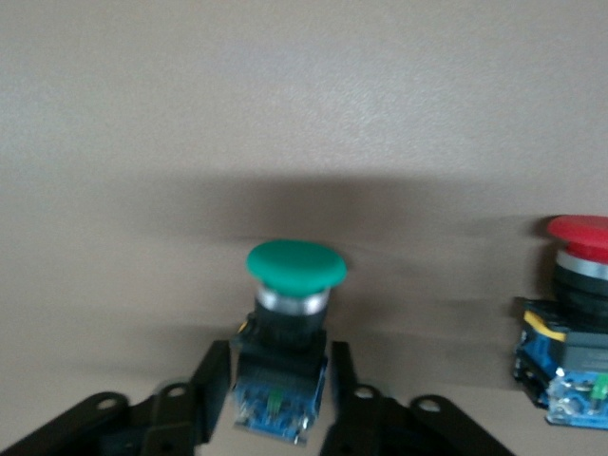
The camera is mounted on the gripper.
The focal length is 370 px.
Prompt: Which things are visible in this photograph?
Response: A green-capped push button, a red-capped push button and black gripper fingers are visible against a plain surface.

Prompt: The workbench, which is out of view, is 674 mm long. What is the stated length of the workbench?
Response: The workbench is stated to be 674 mm long.

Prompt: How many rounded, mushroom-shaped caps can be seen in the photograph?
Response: Two caps

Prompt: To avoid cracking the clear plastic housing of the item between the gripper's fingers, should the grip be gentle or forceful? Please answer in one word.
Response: Gentle

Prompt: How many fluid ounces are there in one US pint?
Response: 16 US fluid ounces

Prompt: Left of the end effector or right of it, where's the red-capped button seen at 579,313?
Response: right

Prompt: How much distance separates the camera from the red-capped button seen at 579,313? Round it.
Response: approx. 0.14 m

